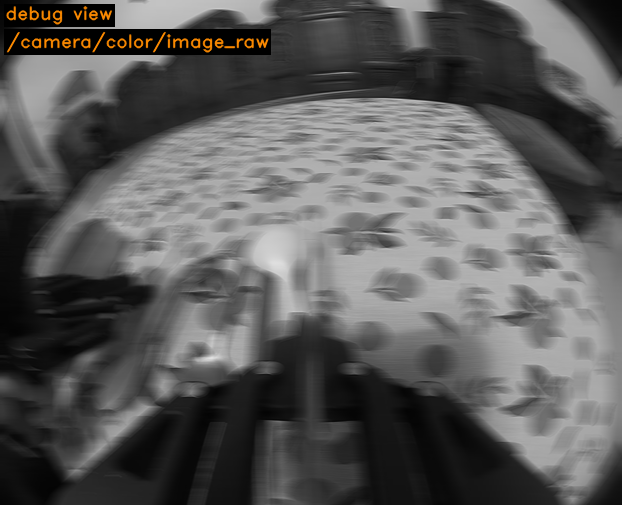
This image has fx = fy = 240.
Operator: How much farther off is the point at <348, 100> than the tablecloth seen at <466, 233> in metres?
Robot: 0.274 metres, approximately.
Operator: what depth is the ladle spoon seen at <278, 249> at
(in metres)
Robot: The camera is 0.177 metres from the ladle spoon seen at <278, 249>.
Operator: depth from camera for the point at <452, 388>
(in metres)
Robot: Around 0.109 metres.
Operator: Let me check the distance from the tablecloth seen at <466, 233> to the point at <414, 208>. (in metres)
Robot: Looks like 0.054 metres.
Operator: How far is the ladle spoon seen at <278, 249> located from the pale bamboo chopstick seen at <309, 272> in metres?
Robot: That's roughly 0.042 metres.
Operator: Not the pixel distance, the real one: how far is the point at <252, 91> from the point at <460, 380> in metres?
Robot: 1.351 metres or so.
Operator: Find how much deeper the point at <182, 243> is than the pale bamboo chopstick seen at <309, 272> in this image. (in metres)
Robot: Estimated 0.086 metres.
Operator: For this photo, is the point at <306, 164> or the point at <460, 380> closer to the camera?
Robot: The closer one is the point at <460, 380>.
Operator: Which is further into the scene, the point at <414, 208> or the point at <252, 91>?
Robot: The point at <252, 91> is further.
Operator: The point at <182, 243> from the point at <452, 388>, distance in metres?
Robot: Estimated: 0.270 metres.
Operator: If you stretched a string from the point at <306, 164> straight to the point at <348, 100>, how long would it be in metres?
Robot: Best guess: 0.310 metres.
